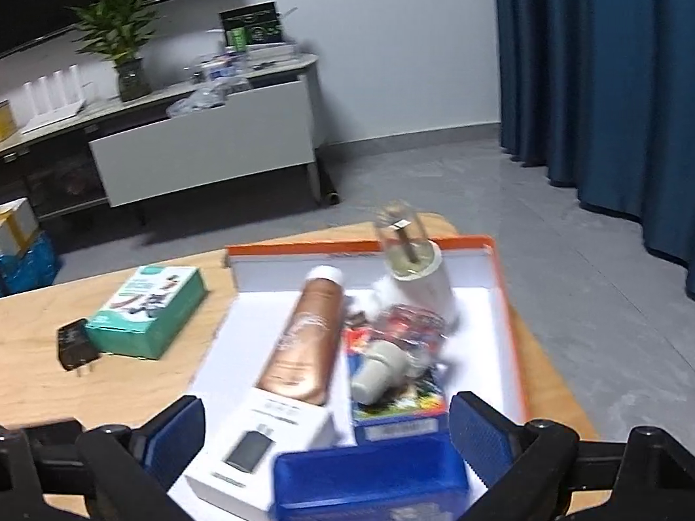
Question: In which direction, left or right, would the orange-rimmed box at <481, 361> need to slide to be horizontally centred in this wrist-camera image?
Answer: Left

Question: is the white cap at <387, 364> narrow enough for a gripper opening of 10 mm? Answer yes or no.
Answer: No

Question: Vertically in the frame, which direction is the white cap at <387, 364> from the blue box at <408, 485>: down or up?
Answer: Up

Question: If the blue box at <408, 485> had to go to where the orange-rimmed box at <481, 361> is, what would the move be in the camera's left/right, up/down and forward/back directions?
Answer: 70 mm right, then 43 mm up, then 111 mm forward

